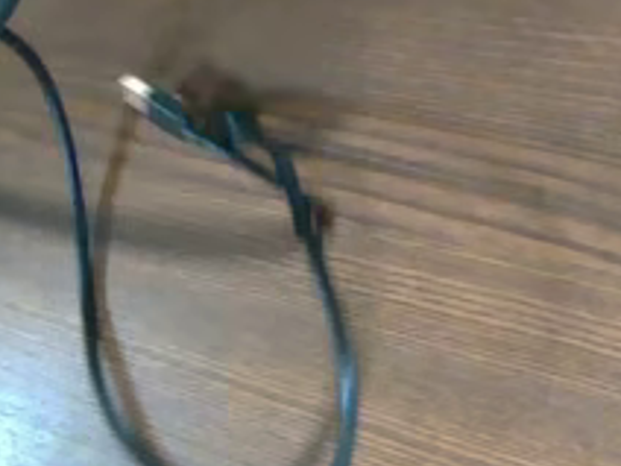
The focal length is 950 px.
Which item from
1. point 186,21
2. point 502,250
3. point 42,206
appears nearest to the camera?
point 502,250

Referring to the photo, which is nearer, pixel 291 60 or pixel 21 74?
pixel 291 60

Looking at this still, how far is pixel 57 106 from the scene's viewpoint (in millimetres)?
401

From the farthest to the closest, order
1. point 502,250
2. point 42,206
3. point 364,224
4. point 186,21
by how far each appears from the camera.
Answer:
point 42,206 > point 186,21 > point 364,224 > point 502,250

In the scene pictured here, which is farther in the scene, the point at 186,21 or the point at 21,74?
the point at 21,74

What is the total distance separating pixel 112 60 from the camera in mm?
391

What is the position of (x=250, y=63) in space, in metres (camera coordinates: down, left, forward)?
(-0.065, 0.023, 0.359)

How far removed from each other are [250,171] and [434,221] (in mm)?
75

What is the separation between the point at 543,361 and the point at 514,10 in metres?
0.115

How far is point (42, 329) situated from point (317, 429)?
0.131 m

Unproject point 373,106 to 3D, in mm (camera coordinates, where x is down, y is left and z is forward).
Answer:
(-45, -22, 334)

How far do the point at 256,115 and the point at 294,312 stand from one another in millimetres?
75

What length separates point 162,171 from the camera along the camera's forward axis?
374 mm

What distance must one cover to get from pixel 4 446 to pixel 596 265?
0.252m

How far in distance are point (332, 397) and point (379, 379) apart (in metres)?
0.019

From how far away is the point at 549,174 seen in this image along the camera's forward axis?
0.996 feet

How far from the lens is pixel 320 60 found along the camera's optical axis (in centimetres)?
34.5

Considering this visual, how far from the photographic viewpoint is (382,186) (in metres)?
0.330

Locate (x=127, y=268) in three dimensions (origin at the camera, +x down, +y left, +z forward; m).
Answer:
(0.013, 0.072, 0.378)

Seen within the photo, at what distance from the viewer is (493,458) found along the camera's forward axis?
30.5 centimetres

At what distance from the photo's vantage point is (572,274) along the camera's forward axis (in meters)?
0.298

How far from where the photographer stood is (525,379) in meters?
0.302

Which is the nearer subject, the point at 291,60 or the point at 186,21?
the point at 291,60
